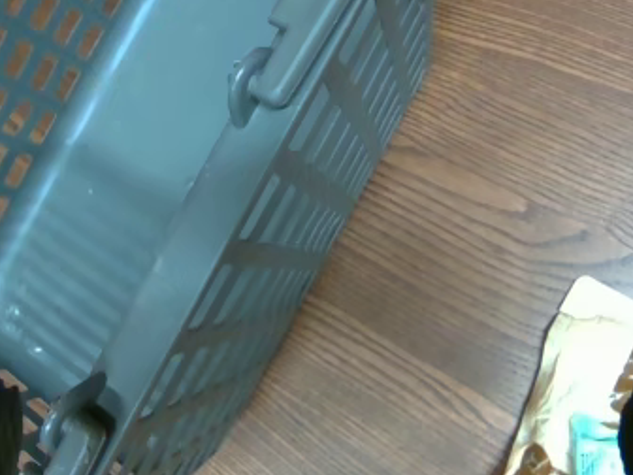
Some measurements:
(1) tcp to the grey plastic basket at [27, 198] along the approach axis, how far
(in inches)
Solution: About 13.5 inches
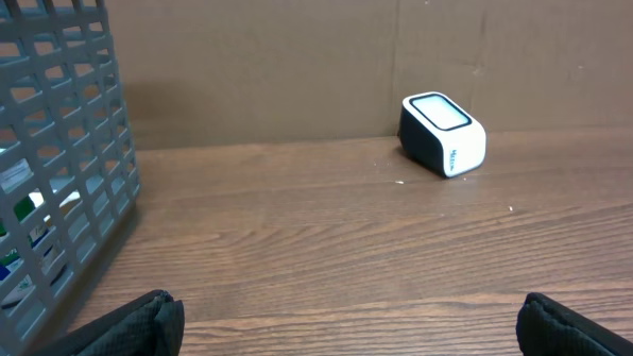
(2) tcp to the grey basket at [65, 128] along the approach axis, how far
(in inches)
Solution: About 7.0 inches
